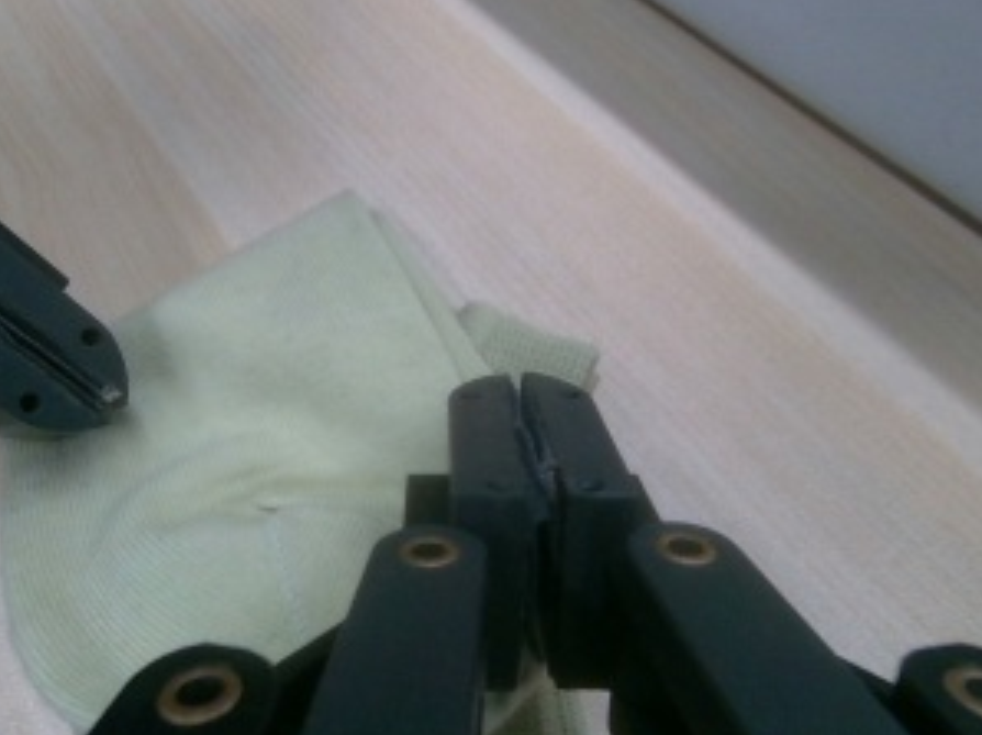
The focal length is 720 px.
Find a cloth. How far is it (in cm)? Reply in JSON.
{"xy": [199, 519], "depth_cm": 11.4}
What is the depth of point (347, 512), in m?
0.114
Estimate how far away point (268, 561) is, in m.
0.109
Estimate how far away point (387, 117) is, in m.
0.171
